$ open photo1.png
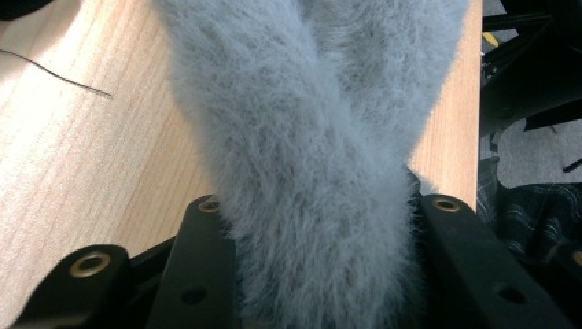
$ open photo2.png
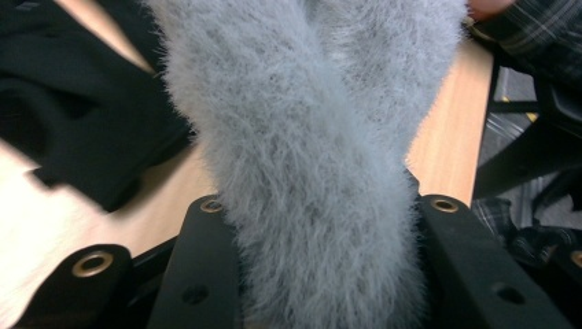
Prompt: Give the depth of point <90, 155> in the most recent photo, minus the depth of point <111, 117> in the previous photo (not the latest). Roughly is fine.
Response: 7 cm

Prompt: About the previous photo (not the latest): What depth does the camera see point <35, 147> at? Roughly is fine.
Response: about 10 cm

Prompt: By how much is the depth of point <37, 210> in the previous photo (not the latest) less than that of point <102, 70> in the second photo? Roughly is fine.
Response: 11 cm

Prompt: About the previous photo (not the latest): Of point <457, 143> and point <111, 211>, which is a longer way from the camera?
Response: point <457, 143>

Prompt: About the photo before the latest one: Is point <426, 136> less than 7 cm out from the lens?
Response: no

